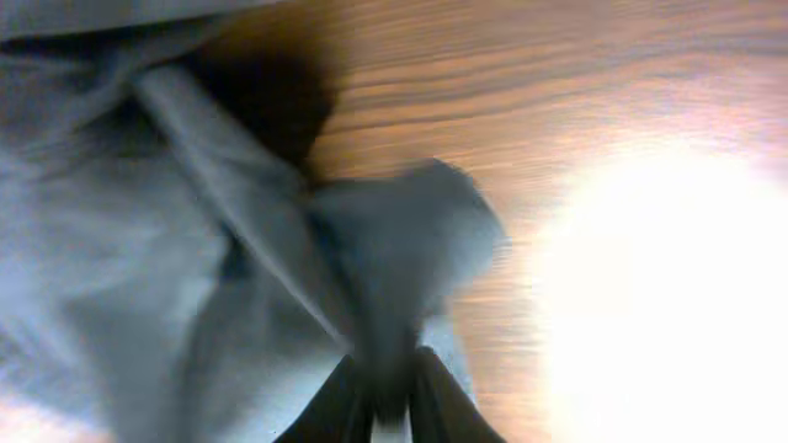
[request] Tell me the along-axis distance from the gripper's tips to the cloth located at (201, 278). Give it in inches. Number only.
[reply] 5.1
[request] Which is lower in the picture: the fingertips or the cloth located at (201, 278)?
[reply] the fingertips
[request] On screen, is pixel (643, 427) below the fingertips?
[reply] yes
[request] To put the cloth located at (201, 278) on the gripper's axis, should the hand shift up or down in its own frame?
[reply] down
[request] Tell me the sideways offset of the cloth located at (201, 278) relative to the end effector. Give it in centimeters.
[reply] 11.4 to the left
